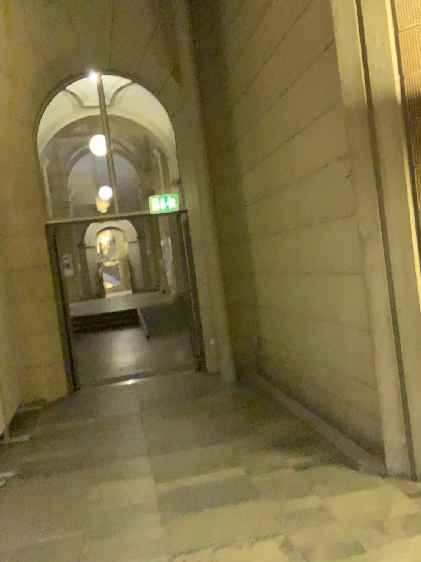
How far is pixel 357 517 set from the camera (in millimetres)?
3138

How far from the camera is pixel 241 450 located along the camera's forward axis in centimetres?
451

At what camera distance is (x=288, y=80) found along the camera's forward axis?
16.2 feet

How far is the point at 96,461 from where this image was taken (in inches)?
182

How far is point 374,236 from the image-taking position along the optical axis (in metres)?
3.49

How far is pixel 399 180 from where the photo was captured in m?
3.35

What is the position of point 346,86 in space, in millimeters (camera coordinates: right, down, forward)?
(807, -1153, 3484)

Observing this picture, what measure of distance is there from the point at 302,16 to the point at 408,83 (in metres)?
1.60

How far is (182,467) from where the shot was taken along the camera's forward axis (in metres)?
4.29

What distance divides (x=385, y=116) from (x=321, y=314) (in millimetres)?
1960

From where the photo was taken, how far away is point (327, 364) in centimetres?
485

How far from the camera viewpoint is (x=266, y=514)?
3321 mm

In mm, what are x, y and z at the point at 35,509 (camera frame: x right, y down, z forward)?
(-1114, 1452, 3831)

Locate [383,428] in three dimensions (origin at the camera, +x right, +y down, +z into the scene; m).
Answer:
(1.05, 0.90, 3.60)
